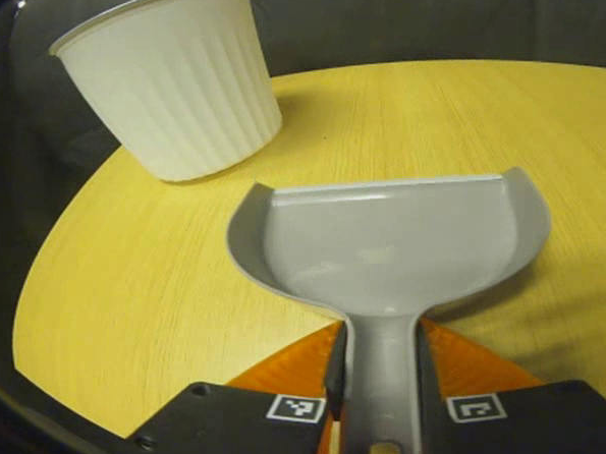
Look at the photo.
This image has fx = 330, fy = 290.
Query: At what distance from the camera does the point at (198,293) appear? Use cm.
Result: 20 cm.
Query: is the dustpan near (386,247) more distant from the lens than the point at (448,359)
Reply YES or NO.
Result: YES.
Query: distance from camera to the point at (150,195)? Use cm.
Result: 31 cm.
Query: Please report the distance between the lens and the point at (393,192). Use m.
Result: 0.20 m.
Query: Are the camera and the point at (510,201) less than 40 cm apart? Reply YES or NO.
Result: YES.
